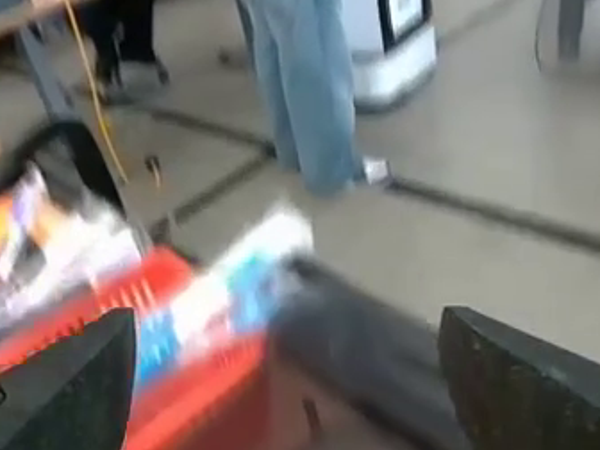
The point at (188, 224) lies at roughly 2020 millimetres from the camera.
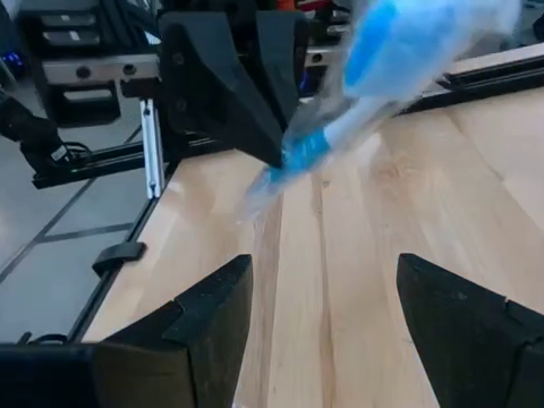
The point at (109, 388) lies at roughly 38 millimetres from the camera.
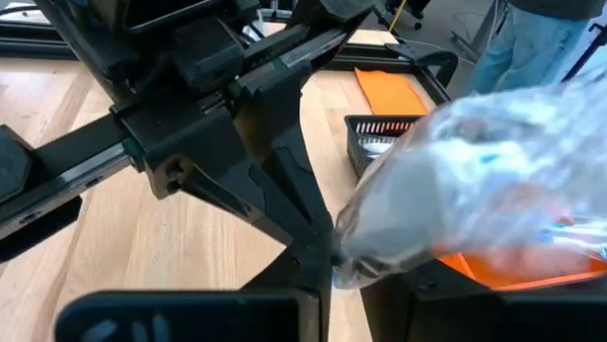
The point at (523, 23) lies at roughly 1386 millimetres from the camera.
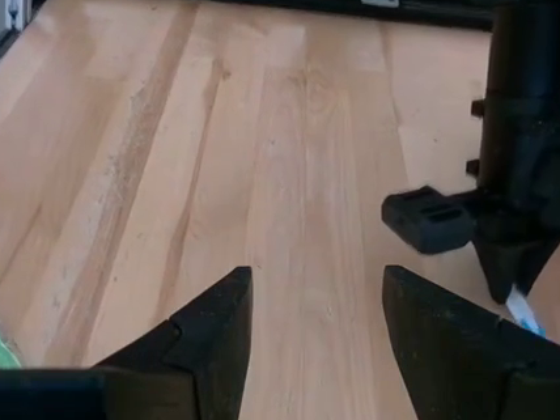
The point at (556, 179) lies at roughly 241 millimetres from the camera.
